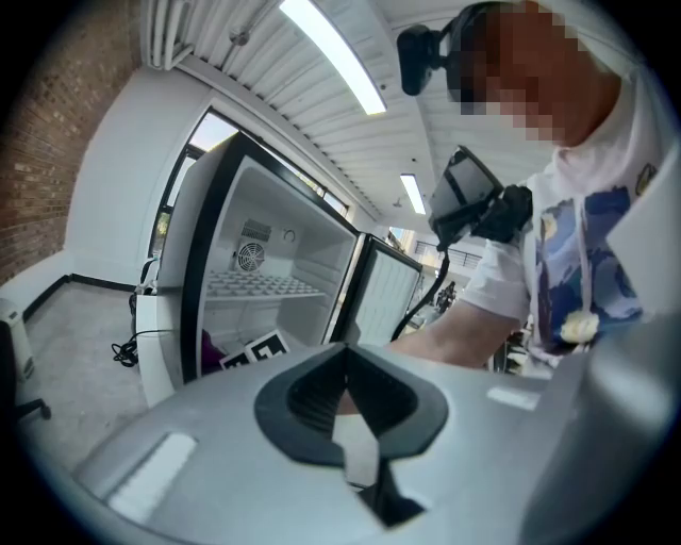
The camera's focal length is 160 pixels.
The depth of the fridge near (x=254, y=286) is 312 millimetres.
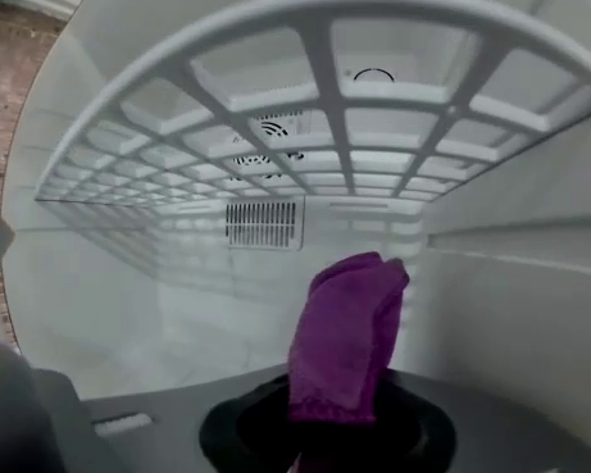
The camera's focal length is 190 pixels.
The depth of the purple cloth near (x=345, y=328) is 79 millimetres.
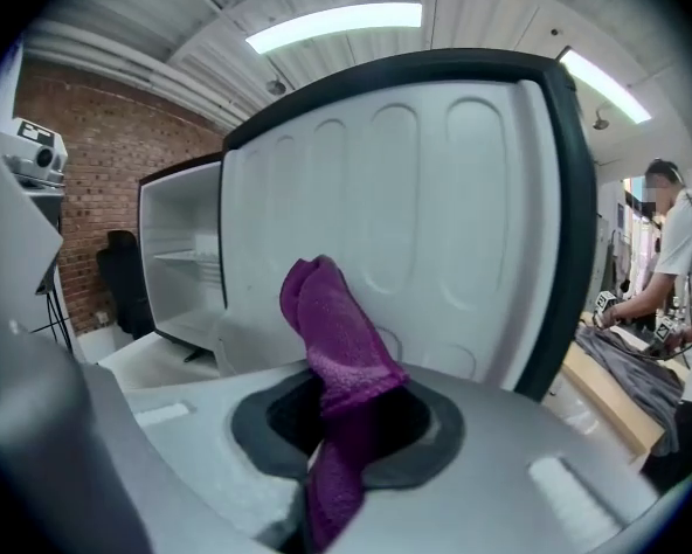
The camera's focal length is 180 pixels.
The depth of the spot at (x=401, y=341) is 116 millimetres.
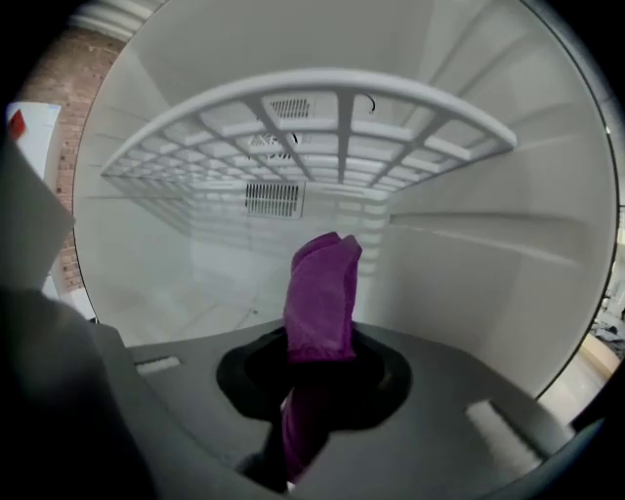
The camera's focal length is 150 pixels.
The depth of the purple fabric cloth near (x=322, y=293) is 85 millimetres.
